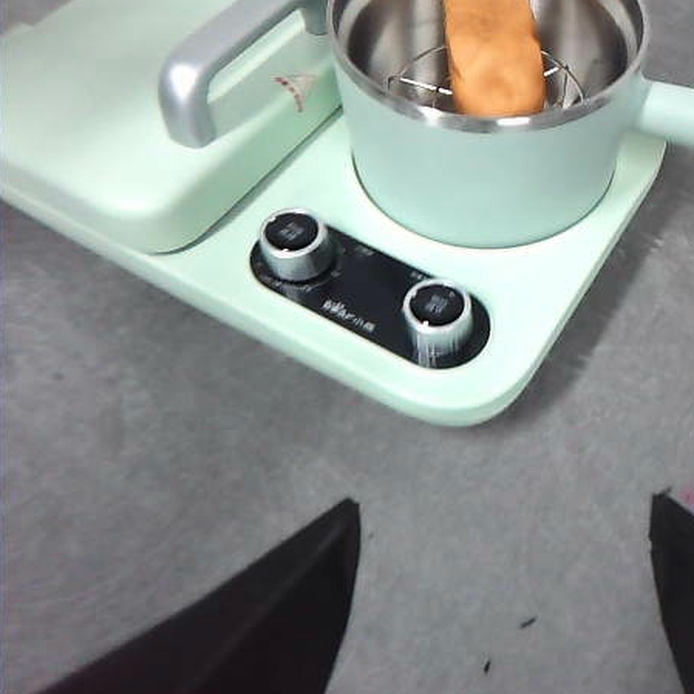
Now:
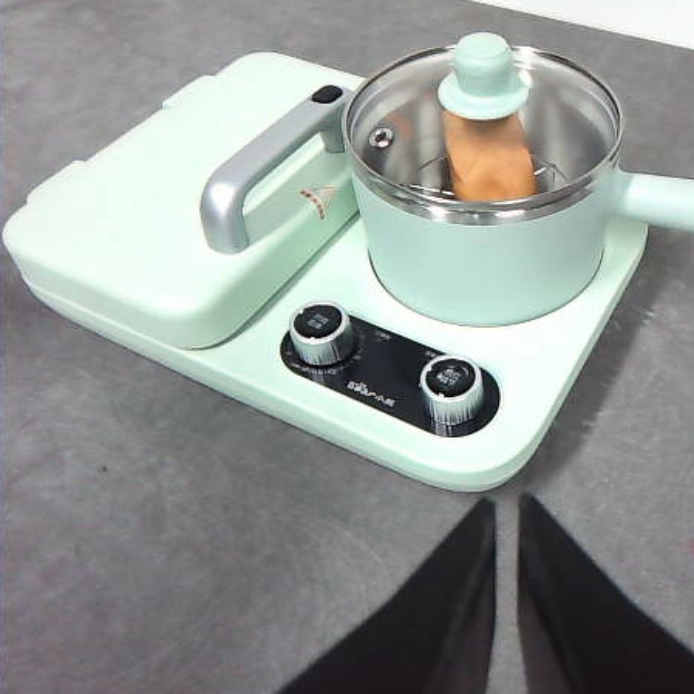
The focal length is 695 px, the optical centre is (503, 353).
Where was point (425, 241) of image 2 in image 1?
[415, 149]
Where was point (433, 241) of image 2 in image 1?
[424, 149]
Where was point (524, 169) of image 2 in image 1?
[534, 67]
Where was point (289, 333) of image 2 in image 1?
[259, 242]
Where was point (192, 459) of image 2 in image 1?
[155, 372]
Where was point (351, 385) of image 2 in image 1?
[328, 305]
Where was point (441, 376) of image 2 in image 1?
[426, 303]
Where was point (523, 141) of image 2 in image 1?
[534, 33]
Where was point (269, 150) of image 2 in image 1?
[241, 27]
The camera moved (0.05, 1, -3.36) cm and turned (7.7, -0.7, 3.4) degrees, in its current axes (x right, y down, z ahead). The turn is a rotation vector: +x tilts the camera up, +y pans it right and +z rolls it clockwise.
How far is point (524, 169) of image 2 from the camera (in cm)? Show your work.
Same point in image 1: (534, 67)
Lens distortion: small
Without the rotation = (534, 67) rotated by (-7.7, 0.7, -3.4) degrees = (527, 169)
Parallax in x = 527 - 524 = 3 px, too small to triangulate
Estimated depth ≈ 39.6 cm
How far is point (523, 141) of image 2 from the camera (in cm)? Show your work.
Same point in image 1: (534, 33)
Lens distortion: small
Without the rotation = (534, 33) rotated by (-7.7, 0.7, -3.4) degrees = (525, 139)
Parallax in x = 525 - 523 = 2 px, too small to triangulate
Estimated depth ≈ 39.9 cm
